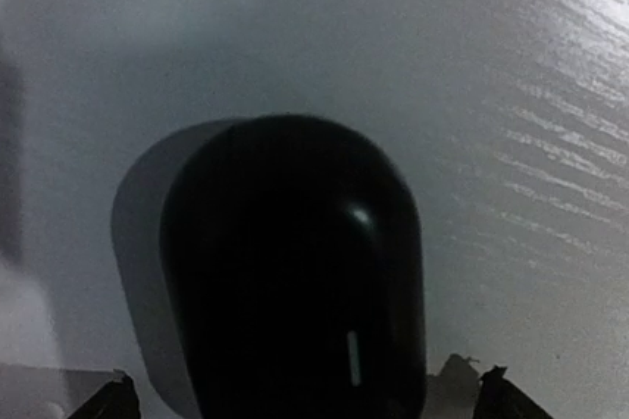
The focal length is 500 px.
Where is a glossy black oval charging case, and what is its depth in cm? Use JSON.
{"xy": [293, 250], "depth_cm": 6.6}
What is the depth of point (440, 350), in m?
0.090
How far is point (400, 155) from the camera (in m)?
0.084
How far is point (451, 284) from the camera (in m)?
0.088
